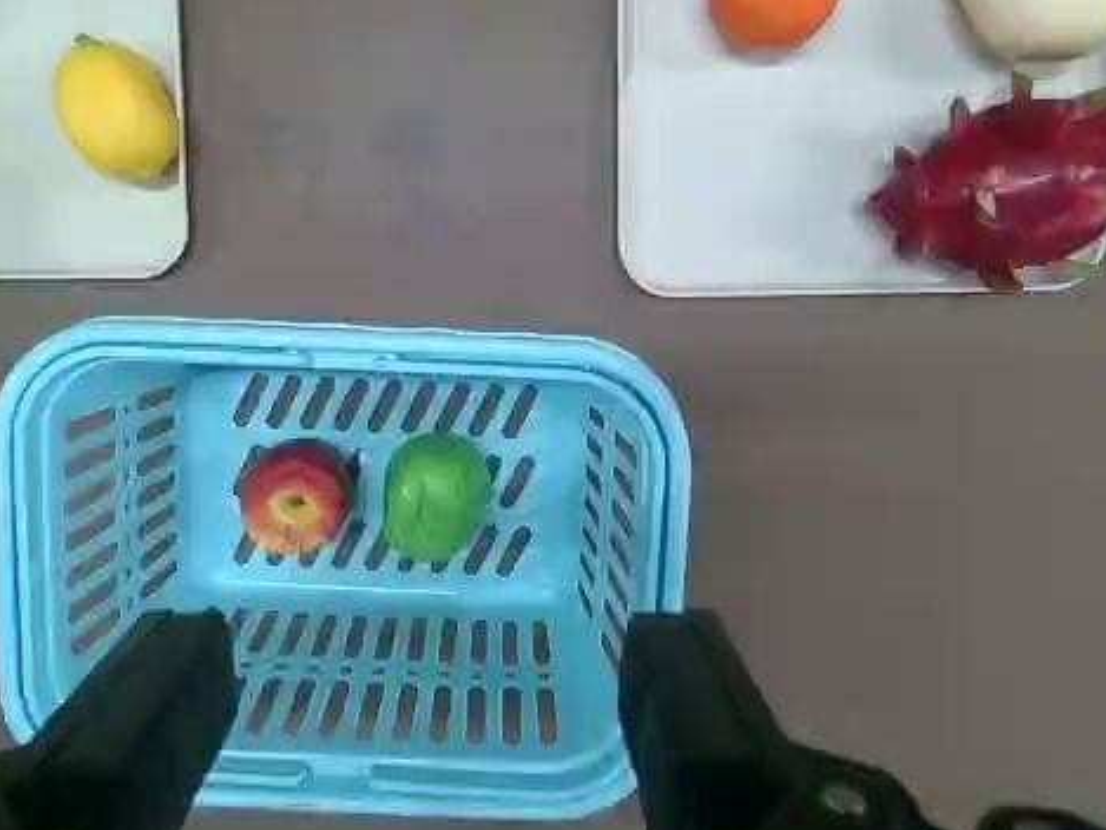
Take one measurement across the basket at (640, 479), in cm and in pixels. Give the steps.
Actual size ≈ 23.5 cm
Opposite edges: (324, 811), (346, 326)
Size in the image = √((346 − 324)² + (811 − 326)²) = 485 px
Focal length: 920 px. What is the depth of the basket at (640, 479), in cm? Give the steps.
Distance from the camera = focal length × actual size ÷ size in the image = 920 × 23.5 ÷ 485 = 44.6 cm
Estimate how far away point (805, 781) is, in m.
0.094
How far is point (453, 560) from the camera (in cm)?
60.6
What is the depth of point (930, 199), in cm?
50.8
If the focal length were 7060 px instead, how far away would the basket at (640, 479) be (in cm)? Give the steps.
Distance from the camera = focal length × actual size ÷ size in the image = 7060 × 23.5 ÷ 485 = 342.1 cm
